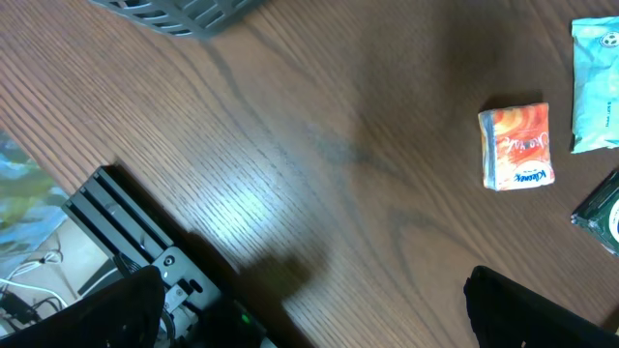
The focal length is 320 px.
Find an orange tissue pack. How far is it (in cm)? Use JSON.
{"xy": [515, 126], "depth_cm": 26.9}
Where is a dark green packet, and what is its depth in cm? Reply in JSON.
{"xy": [596, 213], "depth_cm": 28.7}
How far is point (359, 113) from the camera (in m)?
0.31
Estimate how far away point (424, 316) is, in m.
0.32
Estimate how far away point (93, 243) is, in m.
0.33
